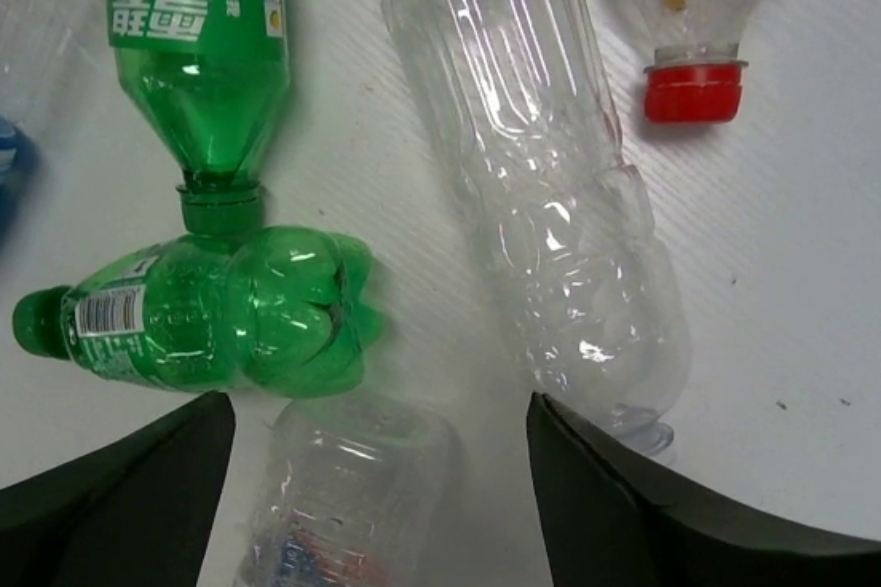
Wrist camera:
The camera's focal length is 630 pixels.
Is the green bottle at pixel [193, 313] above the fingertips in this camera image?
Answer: Yes.
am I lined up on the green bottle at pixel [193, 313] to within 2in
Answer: No.
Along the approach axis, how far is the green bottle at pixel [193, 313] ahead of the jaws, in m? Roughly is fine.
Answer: 0.06m.
